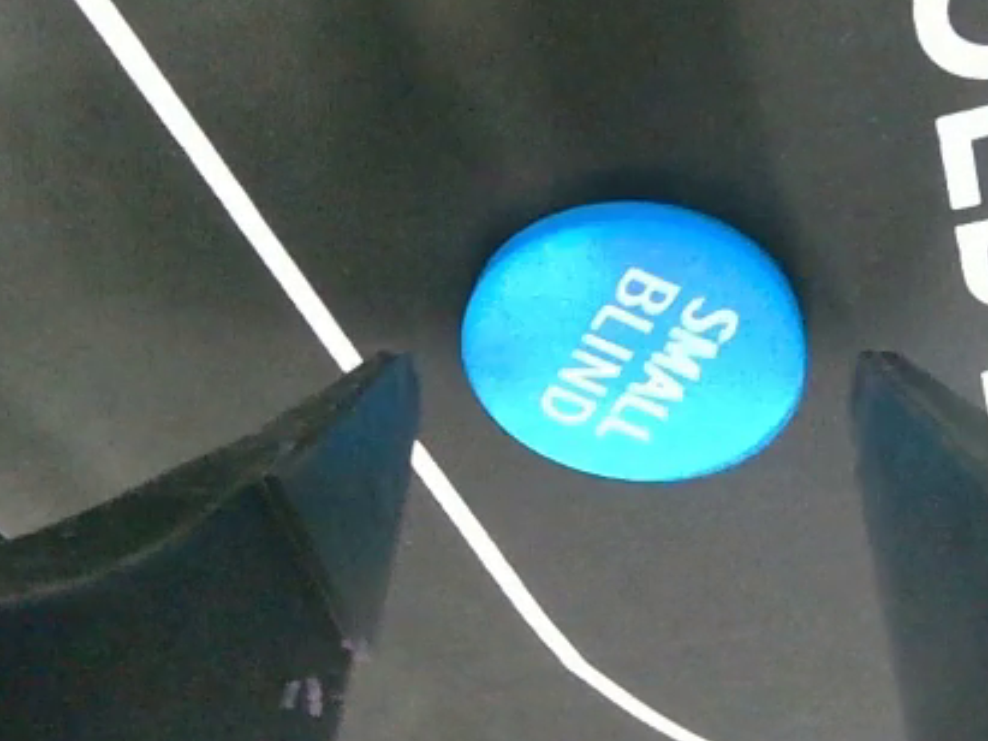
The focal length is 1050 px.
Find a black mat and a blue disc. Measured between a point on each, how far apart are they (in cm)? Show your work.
Black mat: pixel (106, 8), depth ≈ 12.5 cm
Blue disc: pixel (631, 335), depth ≈ 14.9 cm
Gap in the image plane ≈ 7.6 cm
Depth gap = 14.9 - 12.5 = 2.4 cm
Straight-line distance = √(gap in the image plane² + depth gap²) = √(7.6² + 2.4²) = 8.0 cm
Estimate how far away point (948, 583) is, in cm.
11.0
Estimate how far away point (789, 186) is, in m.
0.14
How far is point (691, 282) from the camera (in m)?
0.14
